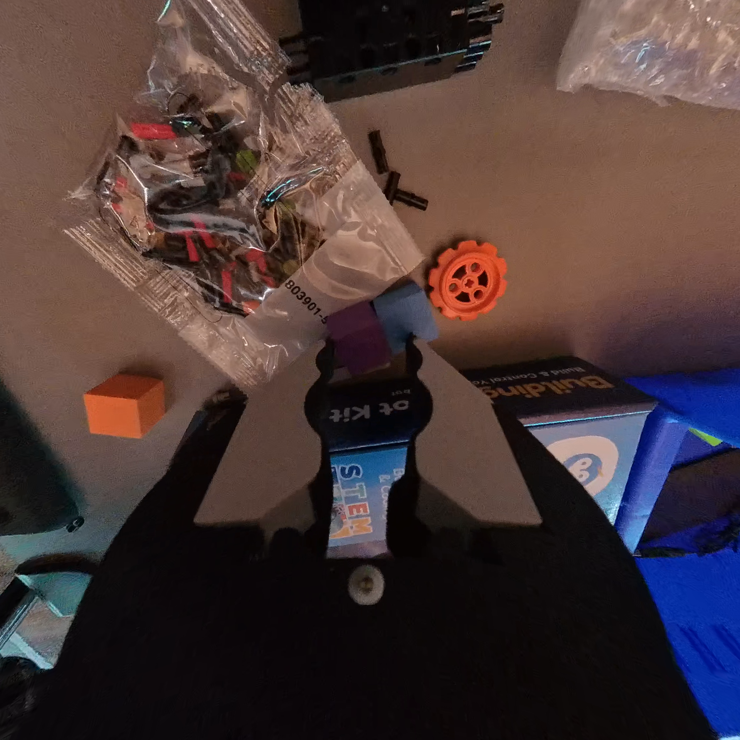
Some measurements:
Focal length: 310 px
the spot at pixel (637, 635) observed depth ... 1.9 in
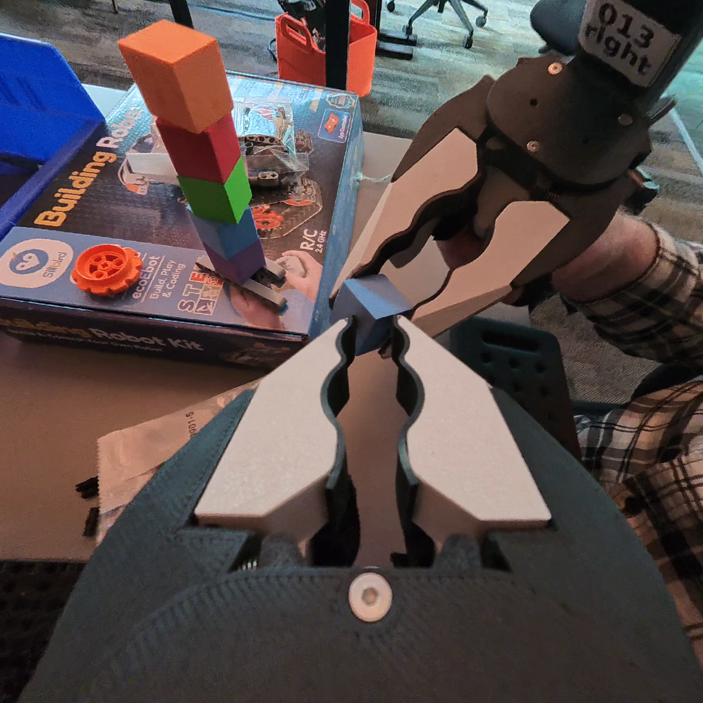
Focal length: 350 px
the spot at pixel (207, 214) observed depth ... 7.8 in
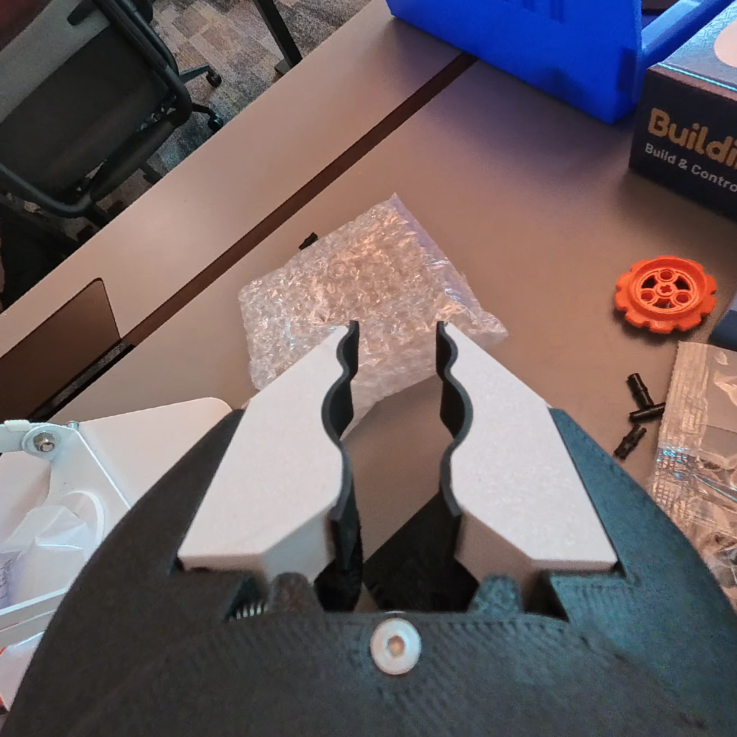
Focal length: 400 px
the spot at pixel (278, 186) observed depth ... 13.4 in
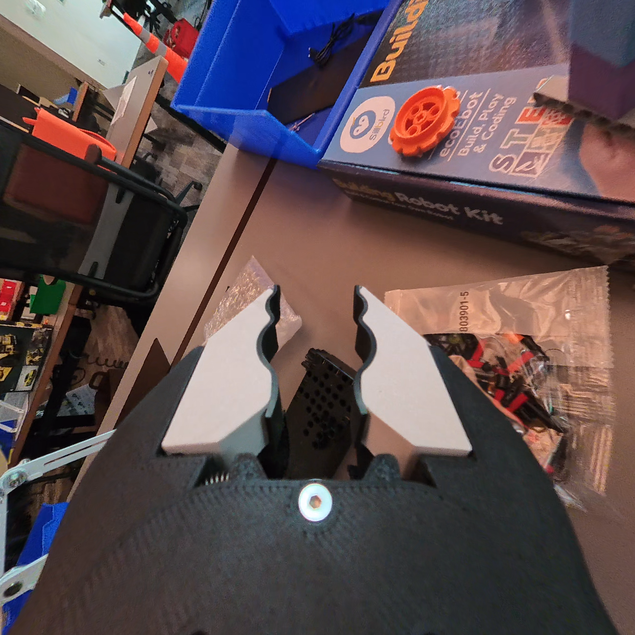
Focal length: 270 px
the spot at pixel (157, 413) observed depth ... 2.7 in
